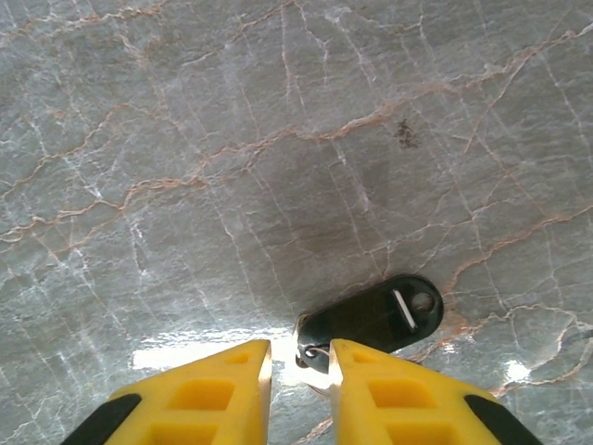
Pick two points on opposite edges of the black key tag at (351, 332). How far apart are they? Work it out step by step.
Real span: about 5.0 cm
Opposite edges: (296, 356), (439, 294)
Apparent span = sqrt((439 - 296)^2 + (356 - 294)^2) = 156 px
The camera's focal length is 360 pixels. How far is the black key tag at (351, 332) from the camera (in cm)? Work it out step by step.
Distance = focal length * real span / apparent span = 360 * 5.0 / 156 = 11.5 cm
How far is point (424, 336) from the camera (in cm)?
11.4
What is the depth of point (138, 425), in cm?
5.5
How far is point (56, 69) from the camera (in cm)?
11.8
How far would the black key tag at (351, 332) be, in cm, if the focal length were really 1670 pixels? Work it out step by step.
Distance = focal length * real span / apparent span = 1670 * 5.0 / 156 = 53.5 cm
